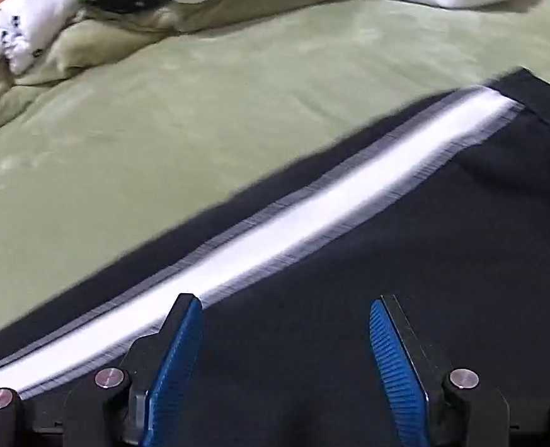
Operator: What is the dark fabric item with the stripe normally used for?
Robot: It looks like a piece of clothing, which is normally worn on the body.
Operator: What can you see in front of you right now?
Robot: I see a dark piece of clothing with a white stripe lying on a soft green cover, with my two gripper fingers at the bottom of the view.
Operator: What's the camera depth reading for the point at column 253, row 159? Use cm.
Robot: Estimated at 37.6 centimetres.
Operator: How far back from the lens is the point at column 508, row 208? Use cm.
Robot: 23.8 centimetres from the camera.
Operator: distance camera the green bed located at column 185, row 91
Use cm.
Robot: It's 49.6 centimetres away.
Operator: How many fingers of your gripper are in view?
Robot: Two of my gripper fingers are in view.
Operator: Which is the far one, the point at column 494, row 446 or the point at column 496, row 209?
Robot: My answer is the point at column 496, row 209.
